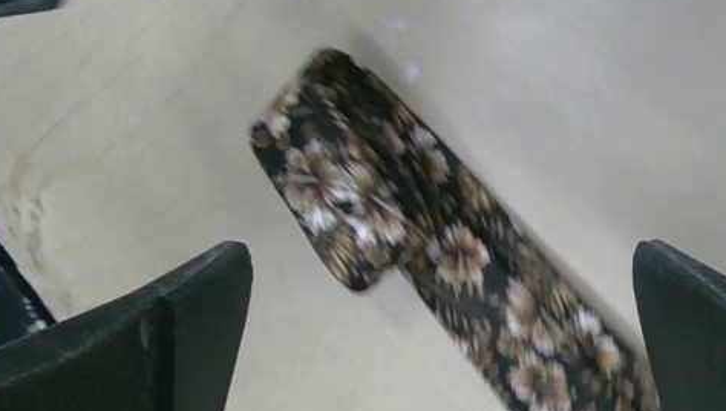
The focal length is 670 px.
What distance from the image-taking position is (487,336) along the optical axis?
9.96 inches

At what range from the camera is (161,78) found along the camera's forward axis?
345 millimetres

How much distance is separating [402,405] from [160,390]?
0.627ft

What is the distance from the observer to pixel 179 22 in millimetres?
339

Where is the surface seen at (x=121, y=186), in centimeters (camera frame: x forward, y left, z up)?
(35.9, 12.2, 1.0)

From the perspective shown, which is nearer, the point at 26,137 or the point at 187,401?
the point at 187,401

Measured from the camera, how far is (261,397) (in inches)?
12.57

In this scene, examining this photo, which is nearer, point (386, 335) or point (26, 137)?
point (386, 335)

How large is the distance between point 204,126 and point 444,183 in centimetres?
12.9

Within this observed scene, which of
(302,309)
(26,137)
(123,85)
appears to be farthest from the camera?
(26,137)

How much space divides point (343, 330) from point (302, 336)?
0.022 metres

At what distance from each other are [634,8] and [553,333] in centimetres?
12.5

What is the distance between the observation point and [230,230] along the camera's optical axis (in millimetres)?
326

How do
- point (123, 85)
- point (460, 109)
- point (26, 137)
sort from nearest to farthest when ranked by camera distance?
point (460, 109) → point (123, 85) → point (26, 137)

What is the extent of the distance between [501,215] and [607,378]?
7.2 cm

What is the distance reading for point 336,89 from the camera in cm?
27.0

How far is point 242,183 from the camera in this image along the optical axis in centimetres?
32.2

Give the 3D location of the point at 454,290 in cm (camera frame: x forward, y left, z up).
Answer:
(26.1, -3.6, -3.3)

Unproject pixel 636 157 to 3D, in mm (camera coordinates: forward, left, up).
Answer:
(236, -101, 18)

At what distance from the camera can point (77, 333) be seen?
0.318 ft

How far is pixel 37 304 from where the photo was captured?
0.391 meters

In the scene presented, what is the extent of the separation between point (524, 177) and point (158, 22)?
0.204 m

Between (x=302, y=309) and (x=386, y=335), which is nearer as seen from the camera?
(x=386, y=335)
